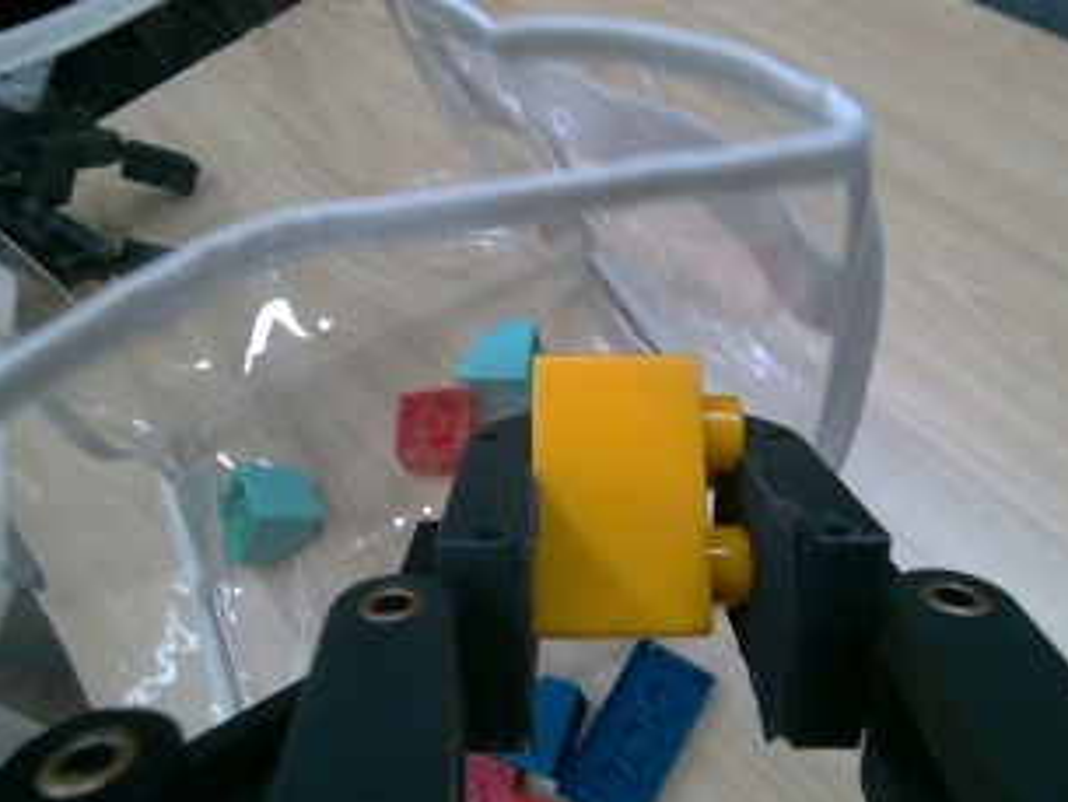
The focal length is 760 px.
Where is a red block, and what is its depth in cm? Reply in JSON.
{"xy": [435, 411], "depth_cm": 33.9}
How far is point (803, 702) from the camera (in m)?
0.077
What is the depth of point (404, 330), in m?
0.390
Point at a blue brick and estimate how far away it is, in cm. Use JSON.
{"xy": [621, 765], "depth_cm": 26.7}
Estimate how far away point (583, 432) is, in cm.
9.4
